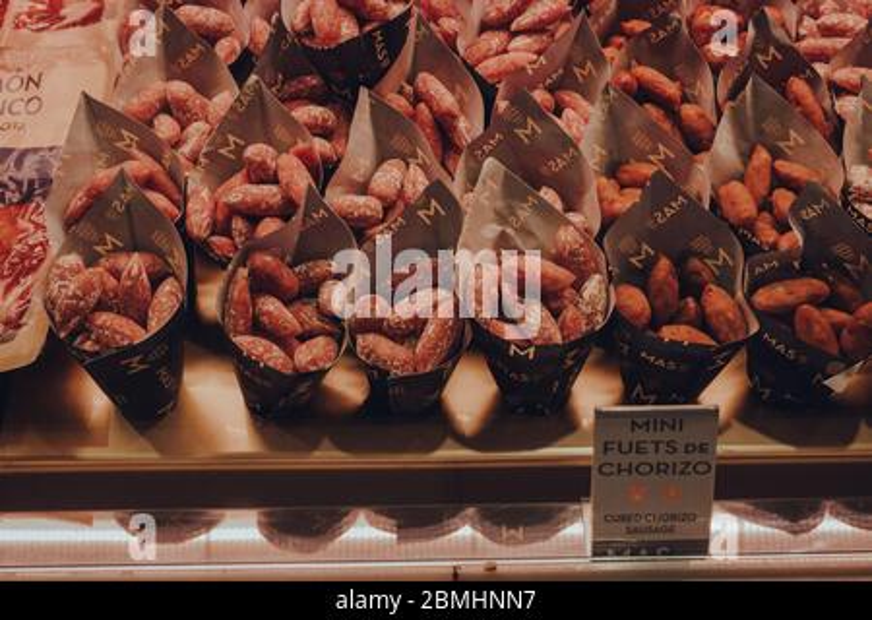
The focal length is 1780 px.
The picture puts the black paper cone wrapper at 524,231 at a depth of 4.3 ft.
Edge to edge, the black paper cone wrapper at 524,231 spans 0.3 ft.
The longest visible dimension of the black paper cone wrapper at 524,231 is 0.6 ft.
